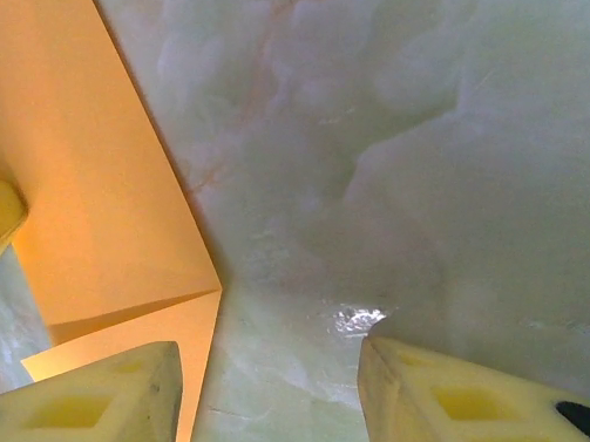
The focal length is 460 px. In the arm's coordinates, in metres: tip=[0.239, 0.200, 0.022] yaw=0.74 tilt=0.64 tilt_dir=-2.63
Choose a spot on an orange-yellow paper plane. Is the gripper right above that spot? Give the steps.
Orange-yellow paper plane: pixel (42, 106)
Going straight down, the gripper lands at: (301, 333)
Gap right in the image ≈ -0.085 m
Gap up in the image ≈ 0.046 m
Image right, in the arm's axes = (cos(yaw), sin(yaw)) = (cos(0.74), sin(0.74)) = (0.738, 0.674)
Image up, in the arm's axes = (-sin(yaw), cos(yaw)) = (-0.674, 0.738)
Move = gap right × image right + gap up × image up = -0.085 × (0.738, 0.674) + 0.046 × (-0.674, 0.738) = (-0.094, -0.023) m
Target = tip + move = (0.239, 0.200) + (-0.094, -0.023) = (0.145, 0.177) m
Length of the move = √((-0.094)² + (-0.023)²) = 0.097 m
Lined up (within 0.02 m)? 0.097 ≥ 0.02, so no
